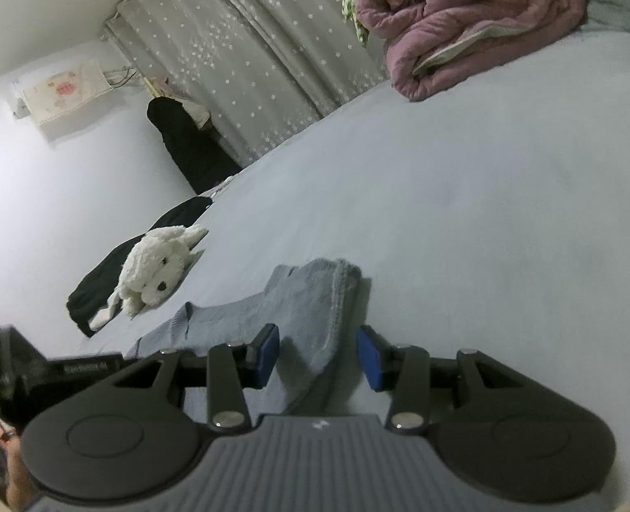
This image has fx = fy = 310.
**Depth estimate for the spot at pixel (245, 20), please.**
About 64.9 inches

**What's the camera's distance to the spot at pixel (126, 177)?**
About 76.5 inches

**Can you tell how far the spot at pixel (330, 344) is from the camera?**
About 5.3 inches

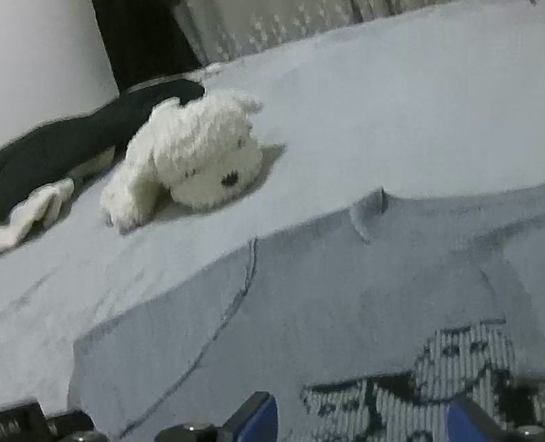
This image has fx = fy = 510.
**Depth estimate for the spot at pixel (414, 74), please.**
About 28.6 inches

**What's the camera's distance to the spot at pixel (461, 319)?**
About 10.6 inches

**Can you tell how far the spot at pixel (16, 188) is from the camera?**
About 34.0 inches

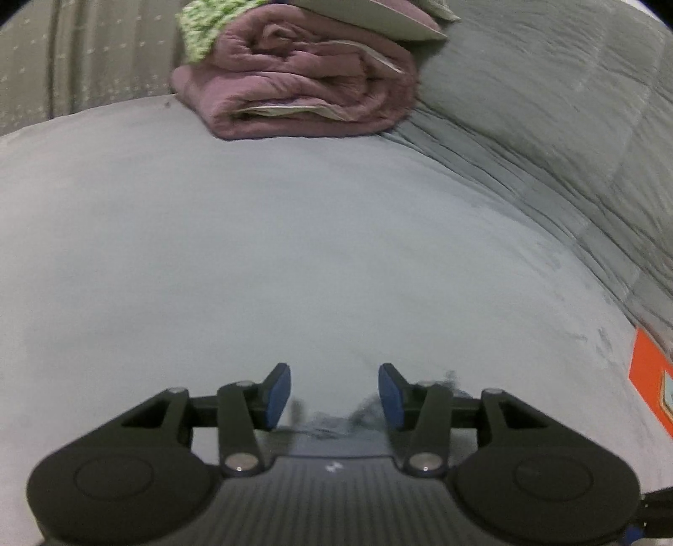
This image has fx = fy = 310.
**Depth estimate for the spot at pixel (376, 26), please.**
About 19.8 inches

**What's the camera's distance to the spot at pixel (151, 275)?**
About 9.1 inches

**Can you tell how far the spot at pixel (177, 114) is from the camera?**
About 24.4 inches

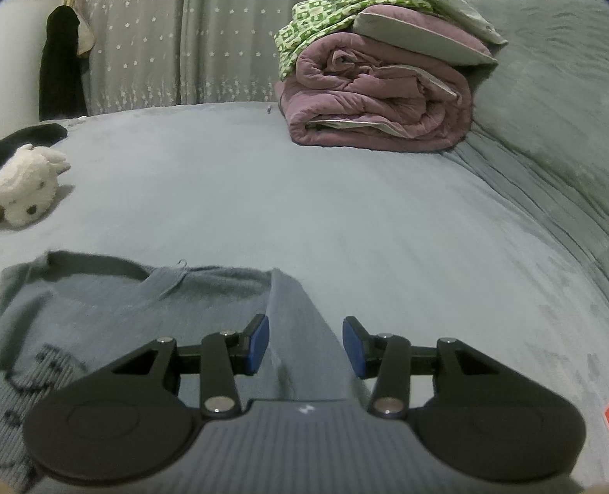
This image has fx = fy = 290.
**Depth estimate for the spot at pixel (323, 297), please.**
About 10.2 inches

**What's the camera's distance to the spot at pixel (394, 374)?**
About 2.6 inches

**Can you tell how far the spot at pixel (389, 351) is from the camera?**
About 3.1 inches

